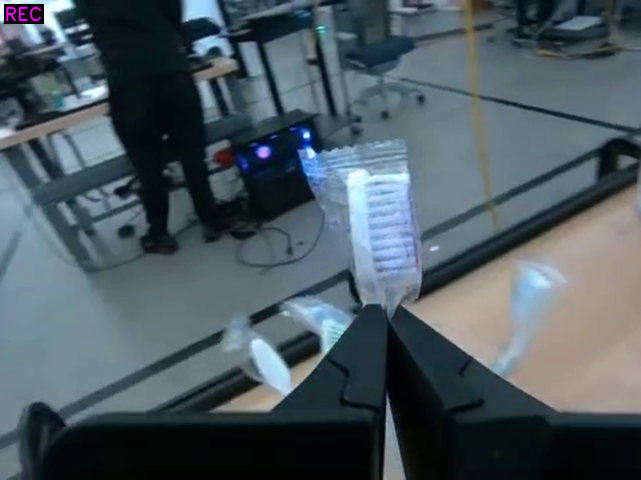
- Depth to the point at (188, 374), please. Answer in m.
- approx. 1.68 meters
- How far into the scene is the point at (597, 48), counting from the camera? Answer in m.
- approx. 3.48 meters
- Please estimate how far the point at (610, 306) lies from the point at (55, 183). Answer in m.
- approx. 2.50 meters
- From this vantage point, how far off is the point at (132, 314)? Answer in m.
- approx. 2.09 meters
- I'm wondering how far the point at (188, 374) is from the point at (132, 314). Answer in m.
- approx. 0.59 meters
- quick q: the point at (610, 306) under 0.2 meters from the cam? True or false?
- false
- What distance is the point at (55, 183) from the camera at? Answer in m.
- approx. 2.26 meters
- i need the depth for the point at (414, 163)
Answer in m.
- approx. 2.67 meters
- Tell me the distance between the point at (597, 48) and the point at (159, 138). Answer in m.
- approx. 3.55 meters
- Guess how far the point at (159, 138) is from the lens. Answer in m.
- approx. 2.10 meters
